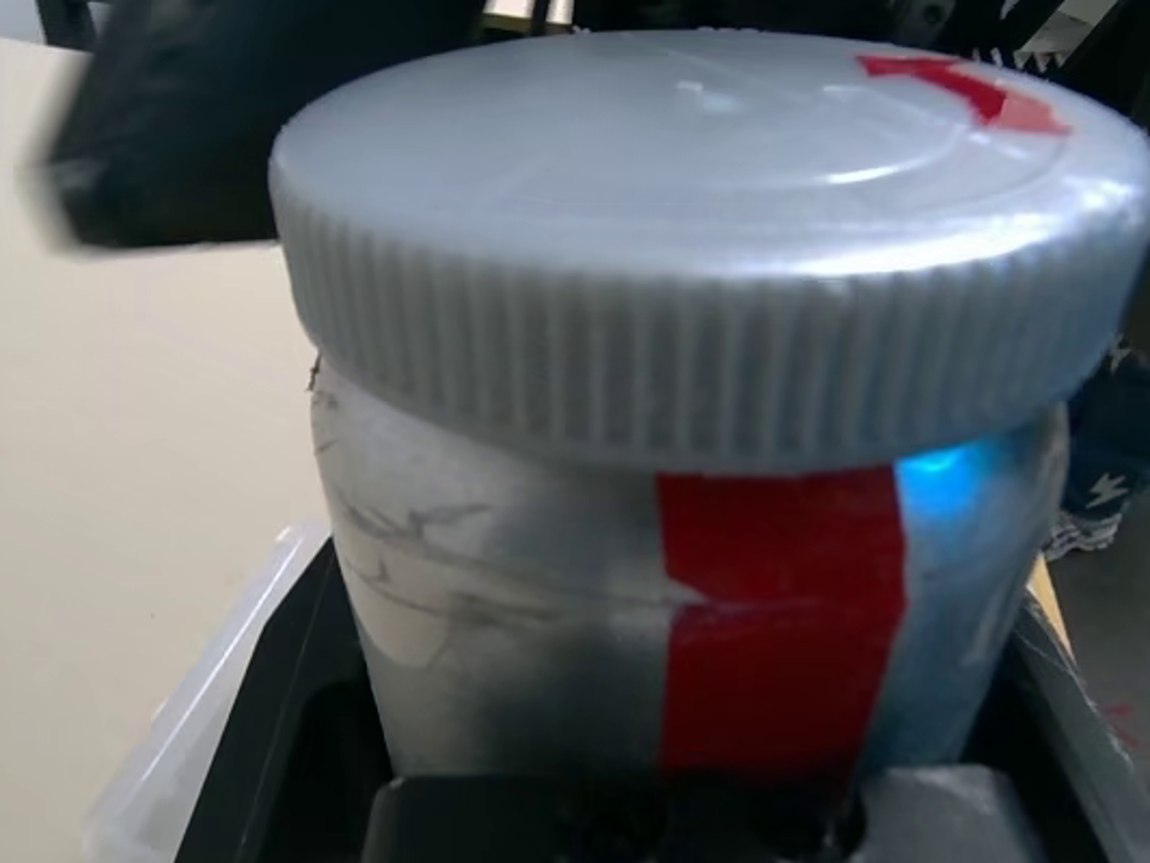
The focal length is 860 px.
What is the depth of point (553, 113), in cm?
6.8
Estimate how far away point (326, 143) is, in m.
0.063
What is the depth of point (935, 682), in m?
0.066
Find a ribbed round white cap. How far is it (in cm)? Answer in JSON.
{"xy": [697, 251], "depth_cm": 4.9}
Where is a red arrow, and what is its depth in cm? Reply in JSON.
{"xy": [1000, 106], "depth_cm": 6.7}
